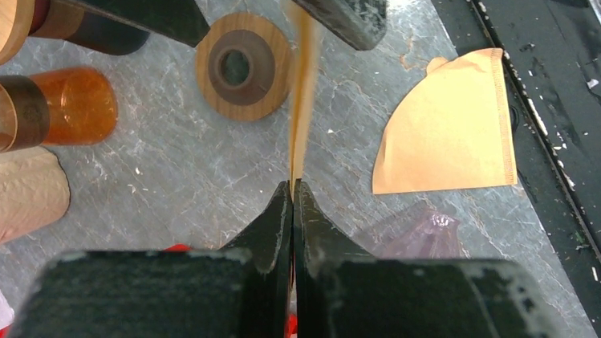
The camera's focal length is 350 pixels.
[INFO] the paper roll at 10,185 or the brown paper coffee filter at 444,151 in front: the brown paper coffee filter
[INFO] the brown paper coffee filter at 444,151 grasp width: 0.097 meters
